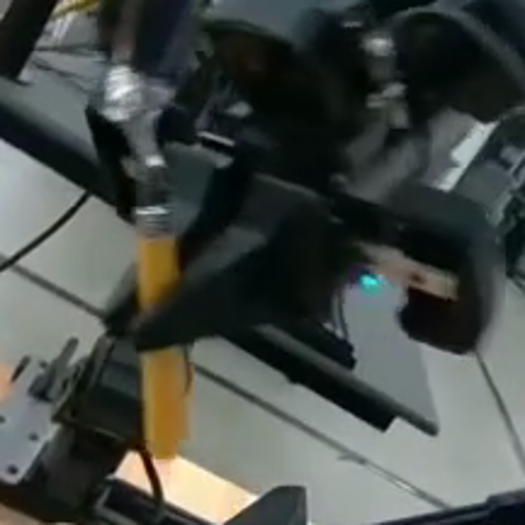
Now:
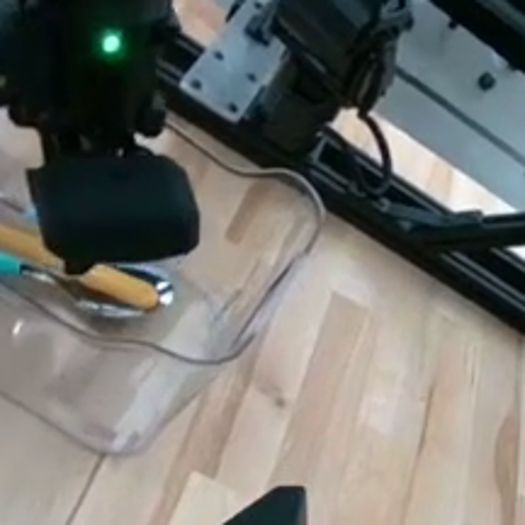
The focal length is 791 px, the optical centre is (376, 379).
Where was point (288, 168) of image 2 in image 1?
[71, 523]
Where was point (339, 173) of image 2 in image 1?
[126, 517]
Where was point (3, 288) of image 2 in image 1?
out of view
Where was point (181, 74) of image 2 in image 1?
out of view
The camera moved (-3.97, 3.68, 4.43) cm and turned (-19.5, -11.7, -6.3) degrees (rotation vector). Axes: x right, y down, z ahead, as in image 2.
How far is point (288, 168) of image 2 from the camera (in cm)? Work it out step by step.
Match in image 1: (71, 523)
Lens distortion: small
With the camera's turn undone = (71, 523) rotated by (19.5, 11.7, 6.3) degrees = (247, 226)
Disparity in y = 226 - 168 = 58 px
Pixels from centre = 226 - 379 = -153 px
Depth = (focal length · move down - pixels from centre · move ahead) / disparity = (791 · 3.68 - (-153) · 4.43) / 58 = (2910.88 - (-677.79)) / 58 = 3588.67 / 58 = 61.9 cm
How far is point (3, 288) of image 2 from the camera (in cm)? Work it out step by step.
Match in image 1: out of view, so can't triangulate
Depth ≈ 42.2 cm
